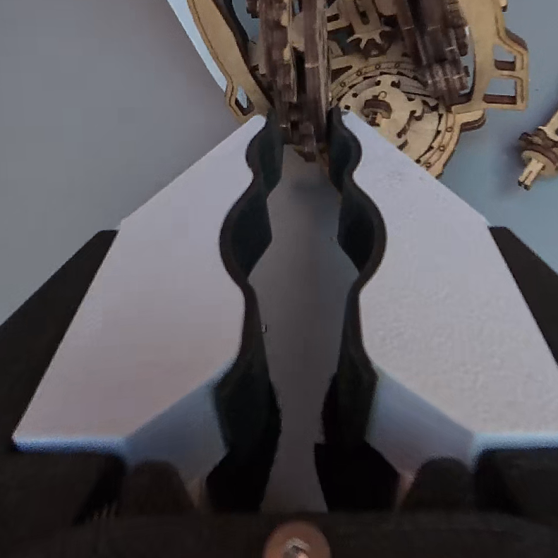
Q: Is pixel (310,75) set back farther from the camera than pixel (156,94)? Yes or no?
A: No
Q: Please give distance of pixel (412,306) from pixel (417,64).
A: 0.079 m
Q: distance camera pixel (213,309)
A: 0.083 m
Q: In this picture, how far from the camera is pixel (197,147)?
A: 0.195 m
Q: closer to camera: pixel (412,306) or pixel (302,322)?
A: Pixel (412,306)
